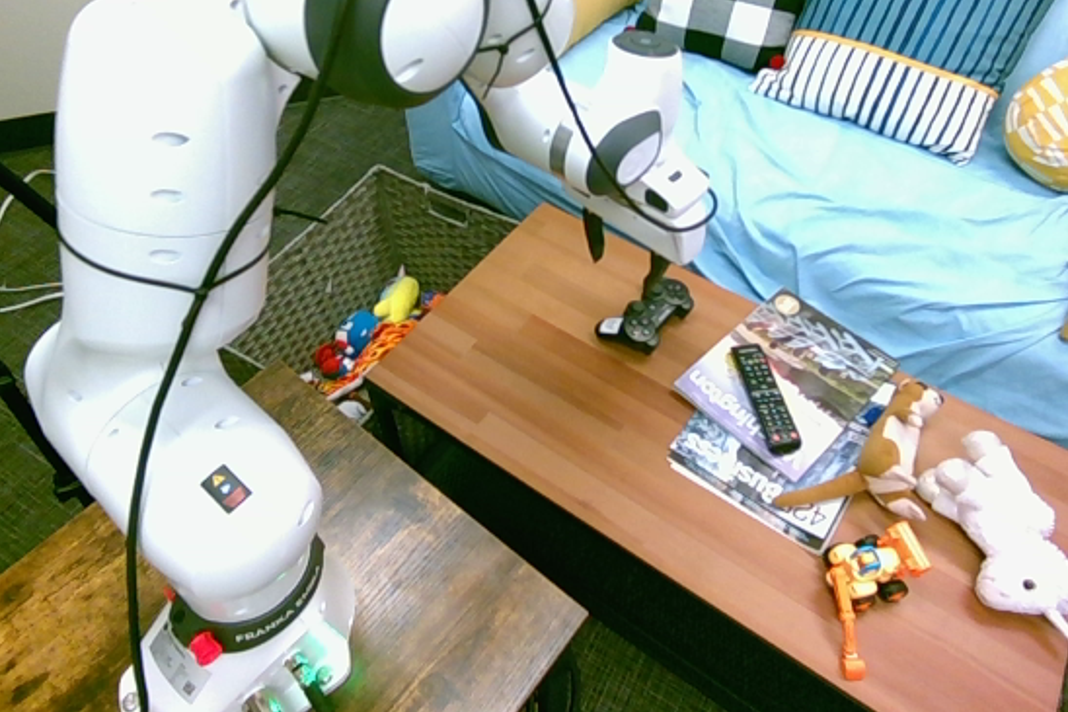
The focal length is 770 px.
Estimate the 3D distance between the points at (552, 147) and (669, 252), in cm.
22.5
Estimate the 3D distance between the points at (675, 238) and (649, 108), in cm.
17.7
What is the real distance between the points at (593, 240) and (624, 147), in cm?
29.2
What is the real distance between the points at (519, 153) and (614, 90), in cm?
11.8
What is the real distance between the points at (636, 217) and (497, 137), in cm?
20.8
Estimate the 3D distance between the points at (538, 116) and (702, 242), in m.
0.26
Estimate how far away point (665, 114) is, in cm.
79.0
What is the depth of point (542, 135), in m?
0.76
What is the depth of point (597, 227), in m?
0.99
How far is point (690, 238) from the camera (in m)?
0.86
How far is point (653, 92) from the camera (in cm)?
75.9
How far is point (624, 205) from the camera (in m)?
0.91
